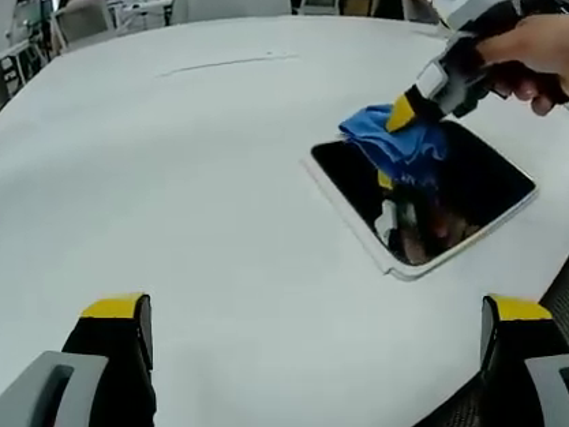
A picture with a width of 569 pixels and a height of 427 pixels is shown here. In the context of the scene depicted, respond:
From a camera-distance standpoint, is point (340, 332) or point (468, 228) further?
point (468, 228)

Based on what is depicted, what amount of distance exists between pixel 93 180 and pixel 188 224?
0.156 metres

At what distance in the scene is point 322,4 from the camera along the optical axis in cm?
264.2

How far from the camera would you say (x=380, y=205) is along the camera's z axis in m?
0.244

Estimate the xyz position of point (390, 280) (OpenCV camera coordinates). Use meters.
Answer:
(0.077, 0.050, 0.199)

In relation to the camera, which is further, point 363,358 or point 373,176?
point 373,176

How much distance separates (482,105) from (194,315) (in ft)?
1.860

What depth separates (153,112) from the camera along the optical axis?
0.392 m

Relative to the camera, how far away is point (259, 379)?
156mm

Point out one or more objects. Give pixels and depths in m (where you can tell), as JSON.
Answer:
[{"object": "dark rectangular mirror", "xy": [465, 201]}, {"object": "blue cleaning cloth", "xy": [390, 139], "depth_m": 0.269}, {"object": "white table", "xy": [179, 201], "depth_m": 0.261}]

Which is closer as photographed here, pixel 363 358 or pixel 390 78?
pixel 363 358

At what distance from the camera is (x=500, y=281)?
0.186m

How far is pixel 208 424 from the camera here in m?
0.134

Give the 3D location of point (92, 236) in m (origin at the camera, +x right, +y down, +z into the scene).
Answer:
(-0.184, 0.025, 0.231)

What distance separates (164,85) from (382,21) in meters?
1.098

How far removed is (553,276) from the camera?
17.8cm

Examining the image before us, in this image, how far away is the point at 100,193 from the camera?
27.1 centimetres

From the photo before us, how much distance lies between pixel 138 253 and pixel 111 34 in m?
2.140
